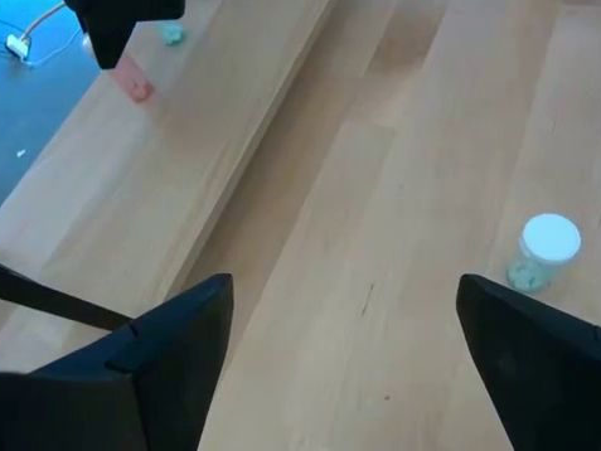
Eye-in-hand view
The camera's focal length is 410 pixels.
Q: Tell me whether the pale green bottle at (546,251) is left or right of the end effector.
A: right
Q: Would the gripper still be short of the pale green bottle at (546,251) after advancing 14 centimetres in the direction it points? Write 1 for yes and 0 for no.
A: 0
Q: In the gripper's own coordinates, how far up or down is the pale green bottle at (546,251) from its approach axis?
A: 2.5 centimetres down
